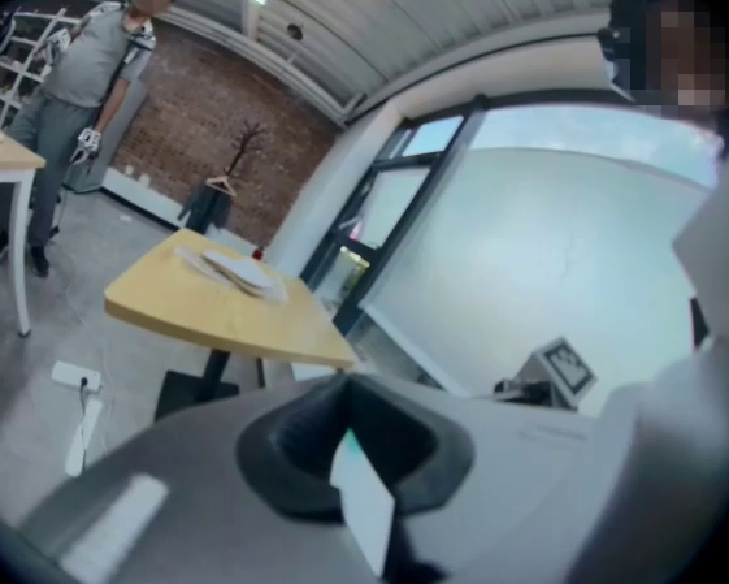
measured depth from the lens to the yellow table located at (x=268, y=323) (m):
0.45
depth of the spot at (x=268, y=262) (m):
2.17
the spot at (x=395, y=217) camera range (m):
1.46
